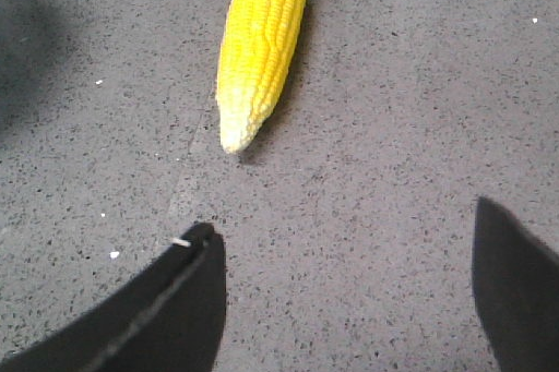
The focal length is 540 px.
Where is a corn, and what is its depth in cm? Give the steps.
Location: (263, 20)
Edges: (224, 36), (293, 51)
Apparent size = sqrt((293 - 224)^2 + (51 - 36)^2) = 71 px
Physical size ≈ 4.6 cm
Depth = focal length * physical size / apparent size = 540 * 4.6 / 71 = 35.0 cm
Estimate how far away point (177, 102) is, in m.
0.362
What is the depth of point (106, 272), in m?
0.291
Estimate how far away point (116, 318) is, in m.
0.078
